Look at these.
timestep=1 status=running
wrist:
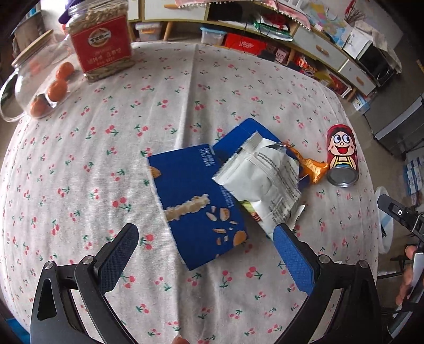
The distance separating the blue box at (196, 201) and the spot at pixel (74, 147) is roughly 15.1 cm.
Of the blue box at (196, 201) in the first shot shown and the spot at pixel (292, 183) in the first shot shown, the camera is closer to the blue box at (196, 201) in the first shot shown.
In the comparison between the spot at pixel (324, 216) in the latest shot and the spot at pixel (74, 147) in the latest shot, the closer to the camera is the spot at pixel (74, 147) in the latest shot.
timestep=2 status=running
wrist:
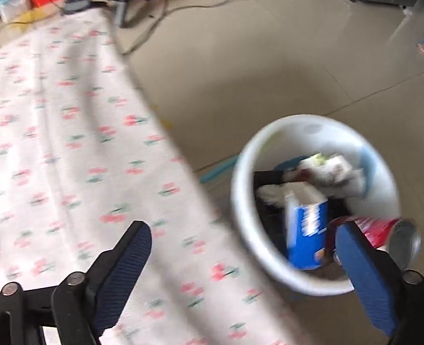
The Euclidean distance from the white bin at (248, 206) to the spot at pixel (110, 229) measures 10.8 cm.
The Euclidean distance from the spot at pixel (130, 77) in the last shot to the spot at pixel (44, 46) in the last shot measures 13.1 cm.
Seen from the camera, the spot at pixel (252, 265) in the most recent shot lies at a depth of 18.6 cm.
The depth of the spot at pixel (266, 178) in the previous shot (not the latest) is 12.8 cm.
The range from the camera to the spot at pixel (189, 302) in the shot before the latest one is 10.9 cm.
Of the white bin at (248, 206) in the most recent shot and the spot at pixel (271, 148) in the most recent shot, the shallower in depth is the white bin at (248, 206) in the most recent shot.
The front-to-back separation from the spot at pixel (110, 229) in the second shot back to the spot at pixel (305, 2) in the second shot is 70.1 cm.
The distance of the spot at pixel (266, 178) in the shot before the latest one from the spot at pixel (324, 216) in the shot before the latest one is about 11.3 cm.
